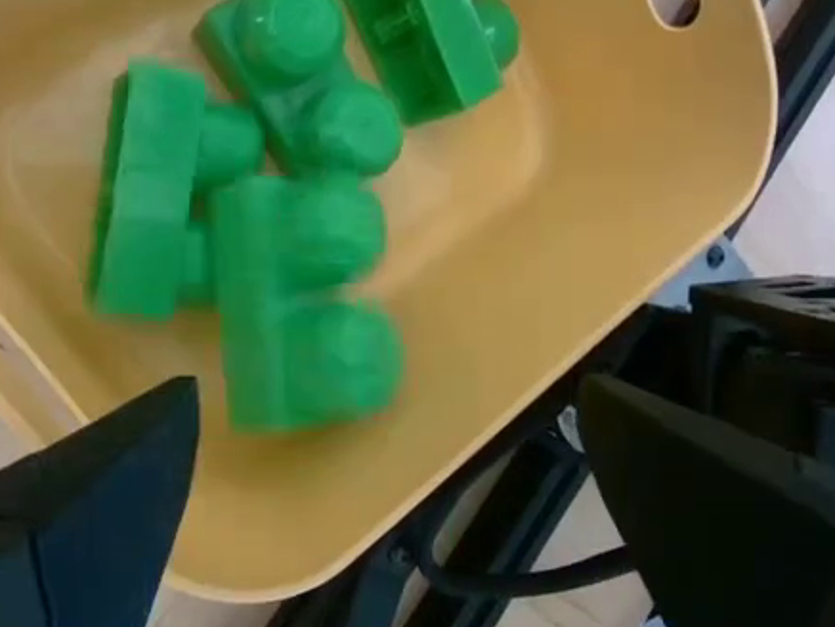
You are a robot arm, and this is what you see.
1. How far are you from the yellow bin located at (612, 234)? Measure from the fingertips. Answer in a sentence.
Measured at the fingertips, my distance to the yellow bin located at (612, 234) is 9.8 centimeters.
